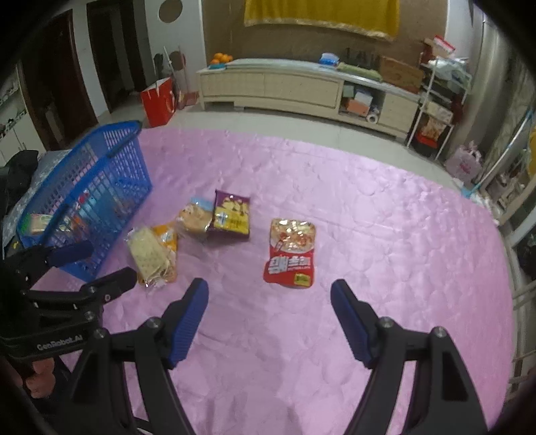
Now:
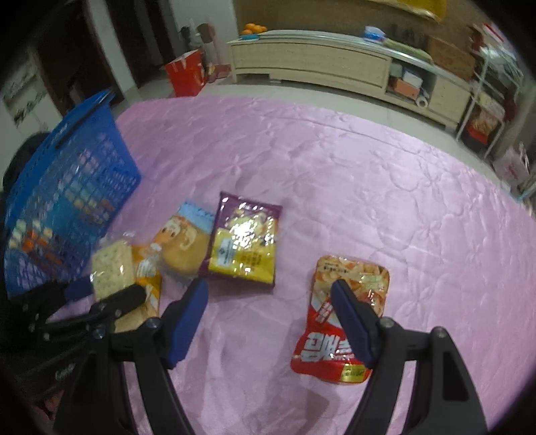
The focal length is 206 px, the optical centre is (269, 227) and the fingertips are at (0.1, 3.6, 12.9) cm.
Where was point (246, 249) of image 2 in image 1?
[233, 217]
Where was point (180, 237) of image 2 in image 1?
[194, 213]
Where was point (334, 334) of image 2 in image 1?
[285, 255]
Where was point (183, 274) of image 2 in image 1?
[196, 234]
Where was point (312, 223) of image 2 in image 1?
[268, 205]
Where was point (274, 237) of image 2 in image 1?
[247, 212]
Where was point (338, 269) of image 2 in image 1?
[283, 224]
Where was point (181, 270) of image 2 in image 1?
[196, 229]
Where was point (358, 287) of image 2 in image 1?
[295, 232]
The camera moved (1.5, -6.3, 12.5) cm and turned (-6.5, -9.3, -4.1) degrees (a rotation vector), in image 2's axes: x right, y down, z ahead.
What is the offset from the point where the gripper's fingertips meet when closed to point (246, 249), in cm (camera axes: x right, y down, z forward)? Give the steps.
Same point in image 1: (233, 217)
Lens distortion: small
Without the rotation = (233, 217) rotated by (6.5, 9.3, 4.1) degrees = (268, 192)
Disparity in y = 192 - 249 = -57 px
Pixels from centre = 192 - 227 = -35 px
Depth = (focal length * move down - pixels from centre * move ahead) / disparity = (206 * (-6.3) - (-35) * 12.5) / (-57) = (-1297.8 - (-437.5)) / (-57) = -860.3 / (-57) = 15.1 cm
Right of the camera = (x - centre x) * depth / focal length = (246 - 269) * 15.1 / 206 = -1.7 cm
Down from the camera = (y - centre y) * depth / focal length = (249 - 227) * 15.1 / 206 = 1.6 cm
From the fingertips = (right, down, depth) - fingertips = (-1.7, 1.6, 15.1) - (0.1, 3.6, 12.9) = (-1.8, -2.0, 2.2) cm
Between the fingers? no
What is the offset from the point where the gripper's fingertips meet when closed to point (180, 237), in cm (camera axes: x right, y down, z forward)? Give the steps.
Same point in image 1: (194, 213)
Lens distortion: small
Without the rotation = (194, 213) rotated by (6.5, 9.3, 4.1) degrees = (231, 186)
Disparity in x = 231 - 180 = 51 px
Pixels from centre = 231 - 269 = -38 px
Depth = (focal length * move right - pixels from centre * move ahead) / disparity = (206 * 1.5 - (-38) * 12.5) / 51 = (309 - (-475)) / 51 = 784 / 51 = 15.4 cm
Right of the camera ~ -7.1 cm
Down from the camera ~ 0.8 cm
From the fingertips = (right, down, depth) - fingertips = (-7.1, 0.8, 15.4) - (0.1, 3.6, 12.9) = (-7.2, -2.8, 2.5) cm
Between the fingers? no
